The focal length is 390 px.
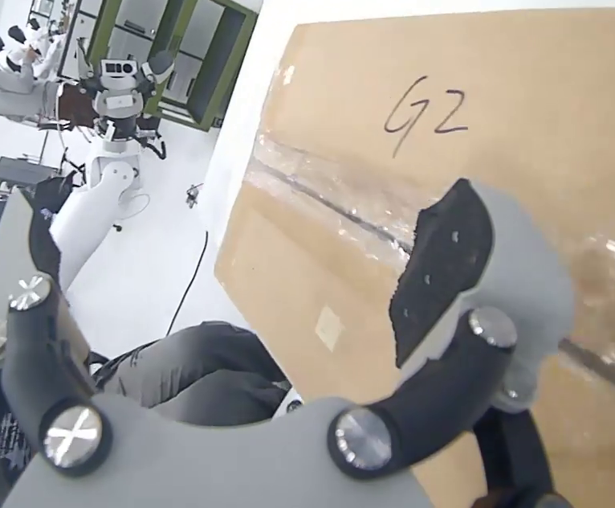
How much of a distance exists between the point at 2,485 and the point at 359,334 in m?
0.184

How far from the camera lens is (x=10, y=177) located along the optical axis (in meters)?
4.932

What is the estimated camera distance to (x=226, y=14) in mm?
1697

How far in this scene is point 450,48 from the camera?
0.193m

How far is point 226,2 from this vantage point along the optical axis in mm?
1608

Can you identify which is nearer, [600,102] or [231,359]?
[600,102]

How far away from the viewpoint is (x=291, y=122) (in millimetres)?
288

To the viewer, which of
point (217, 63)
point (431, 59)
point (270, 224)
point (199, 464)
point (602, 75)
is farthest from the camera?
point (217, 63)

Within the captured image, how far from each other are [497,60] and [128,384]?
112.4 centimetres

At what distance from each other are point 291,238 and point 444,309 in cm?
20.8

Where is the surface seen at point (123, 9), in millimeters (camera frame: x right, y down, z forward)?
(-875, -1157, 1530)

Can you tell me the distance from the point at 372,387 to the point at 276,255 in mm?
114

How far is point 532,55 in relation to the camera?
16.4 centimetres

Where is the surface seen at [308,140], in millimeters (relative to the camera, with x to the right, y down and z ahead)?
(0, -81, 272)

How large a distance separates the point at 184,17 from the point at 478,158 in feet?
5.741

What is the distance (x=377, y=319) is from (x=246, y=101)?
0.561 metres

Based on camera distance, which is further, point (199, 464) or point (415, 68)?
point (415, 68)

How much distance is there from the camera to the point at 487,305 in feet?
0.256

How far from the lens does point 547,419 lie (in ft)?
0.539

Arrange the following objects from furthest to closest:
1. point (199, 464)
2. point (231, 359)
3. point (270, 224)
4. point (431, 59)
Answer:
point (231, 359) → point (270, 224) → point (431, 59) → point (199, 464)

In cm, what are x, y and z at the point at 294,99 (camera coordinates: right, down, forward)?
(-1.0, -11.9, 28.7)

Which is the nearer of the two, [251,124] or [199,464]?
[199,464]

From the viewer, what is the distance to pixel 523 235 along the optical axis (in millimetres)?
82
